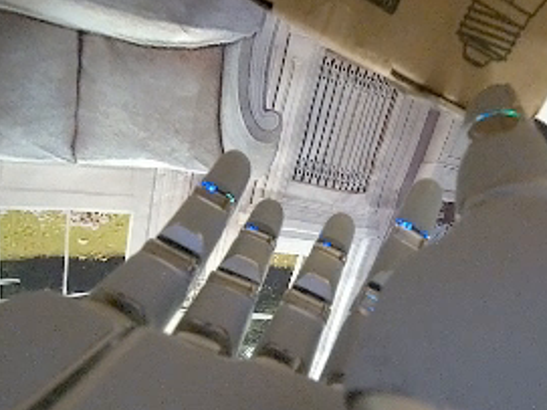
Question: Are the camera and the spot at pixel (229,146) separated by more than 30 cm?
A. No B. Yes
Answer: B

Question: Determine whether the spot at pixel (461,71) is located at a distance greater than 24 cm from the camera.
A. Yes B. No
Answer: B

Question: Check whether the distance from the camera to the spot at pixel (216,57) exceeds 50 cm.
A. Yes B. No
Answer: A

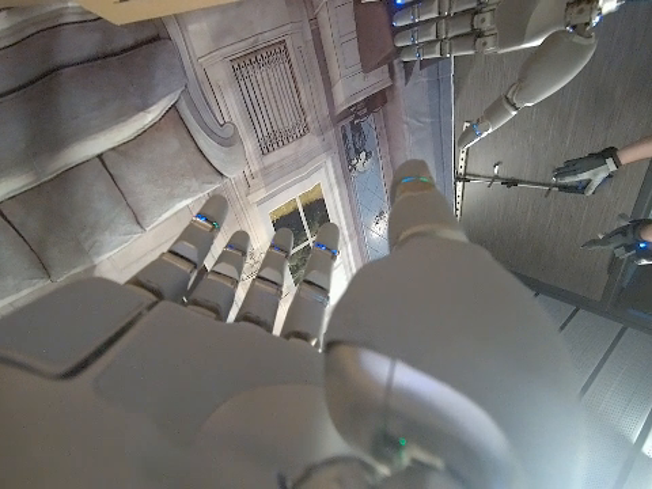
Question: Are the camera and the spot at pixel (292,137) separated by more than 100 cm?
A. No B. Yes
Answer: A

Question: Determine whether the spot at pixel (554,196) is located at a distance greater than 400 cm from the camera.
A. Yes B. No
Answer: B

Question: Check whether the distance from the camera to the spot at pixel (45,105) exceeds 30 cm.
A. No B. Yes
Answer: B

